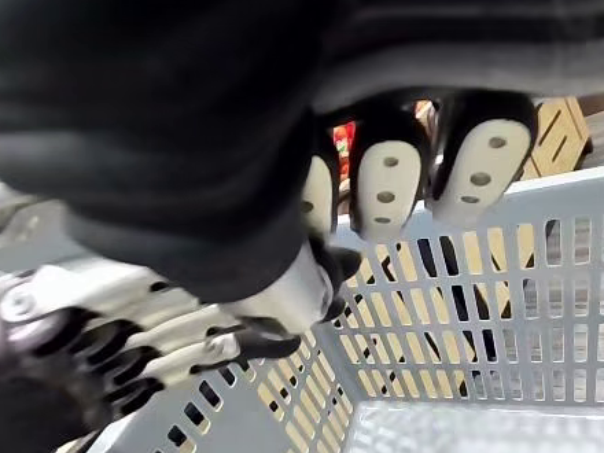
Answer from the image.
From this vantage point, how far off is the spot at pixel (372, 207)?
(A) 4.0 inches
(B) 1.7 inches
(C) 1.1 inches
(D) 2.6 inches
A
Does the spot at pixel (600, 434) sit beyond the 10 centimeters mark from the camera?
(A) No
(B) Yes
B
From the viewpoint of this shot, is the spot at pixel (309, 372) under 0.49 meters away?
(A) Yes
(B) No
A
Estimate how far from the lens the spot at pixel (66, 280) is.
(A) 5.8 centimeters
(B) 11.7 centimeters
B
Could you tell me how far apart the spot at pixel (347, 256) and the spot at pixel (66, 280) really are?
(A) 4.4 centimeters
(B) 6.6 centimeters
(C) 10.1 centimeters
C
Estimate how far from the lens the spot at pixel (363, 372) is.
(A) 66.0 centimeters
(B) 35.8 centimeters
B
